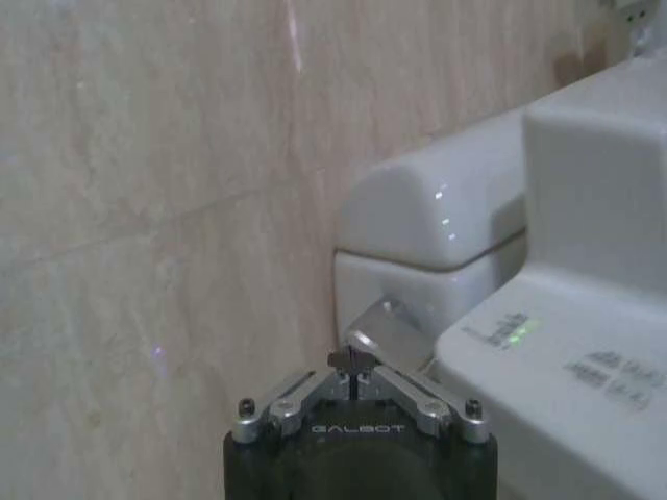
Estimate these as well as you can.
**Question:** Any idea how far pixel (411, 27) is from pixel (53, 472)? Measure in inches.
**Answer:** Best guess: 18.3 in.

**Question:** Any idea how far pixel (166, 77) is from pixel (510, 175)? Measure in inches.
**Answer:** Best guess: 12.4 in.

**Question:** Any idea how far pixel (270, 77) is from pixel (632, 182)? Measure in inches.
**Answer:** Best guess: 10.9 in.

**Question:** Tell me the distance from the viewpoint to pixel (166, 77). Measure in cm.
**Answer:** Close to 26.9 cm.

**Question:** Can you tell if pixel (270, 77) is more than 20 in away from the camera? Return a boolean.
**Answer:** False

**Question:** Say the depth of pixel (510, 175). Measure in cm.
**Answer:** 32.9 cm from the camera.

